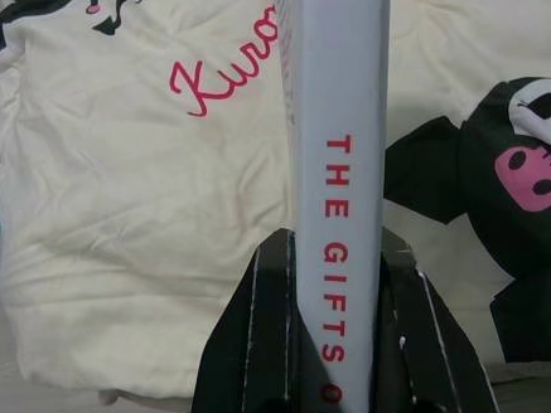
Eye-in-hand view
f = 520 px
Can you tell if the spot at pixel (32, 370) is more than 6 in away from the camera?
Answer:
Yes
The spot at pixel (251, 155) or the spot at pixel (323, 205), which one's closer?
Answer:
The spot at pixel (323, 205)
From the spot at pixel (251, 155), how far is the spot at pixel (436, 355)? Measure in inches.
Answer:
10.2 in
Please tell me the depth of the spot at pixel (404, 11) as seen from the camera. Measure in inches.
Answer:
13.5 in
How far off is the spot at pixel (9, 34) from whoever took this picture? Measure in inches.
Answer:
17.2 in
